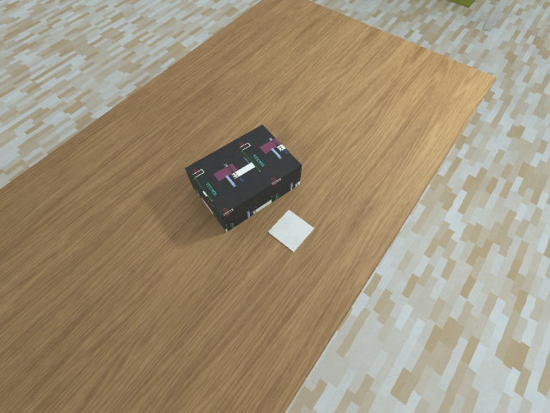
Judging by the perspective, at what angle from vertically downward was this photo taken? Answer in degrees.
29
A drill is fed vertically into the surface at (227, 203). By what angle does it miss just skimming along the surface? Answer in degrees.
90
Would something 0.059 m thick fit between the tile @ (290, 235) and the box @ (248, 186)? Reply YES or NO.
NO
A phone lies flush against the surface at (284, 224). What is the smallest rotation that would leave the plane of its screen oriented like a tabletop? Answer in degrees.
0
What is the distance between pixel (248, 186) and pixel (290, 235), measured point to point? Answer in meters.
0.100
